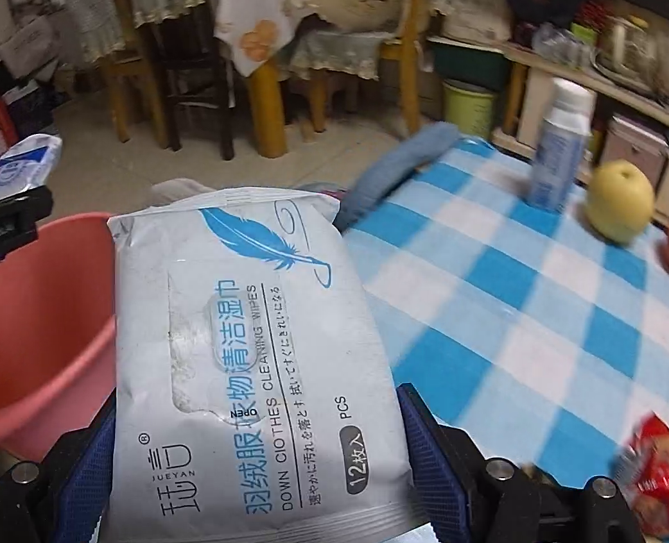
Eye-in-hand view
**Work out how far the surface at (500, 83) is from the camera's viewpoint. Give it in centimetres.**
Close to 125.4 centimetres.

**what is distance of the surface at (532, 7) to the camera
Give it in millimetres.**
990 millimetres, roughly.

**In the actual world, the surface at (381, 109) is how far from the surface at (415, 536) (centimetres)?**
They're about 184.6 centimetres apart.

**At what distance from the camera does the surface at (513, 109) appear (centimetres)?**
It's about 125.0 centimetres away.

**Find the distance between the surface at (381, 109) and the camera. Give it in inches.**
Somewhere near 69.6 inches.

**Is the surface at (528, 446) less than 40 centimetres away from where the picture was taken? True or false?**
True.

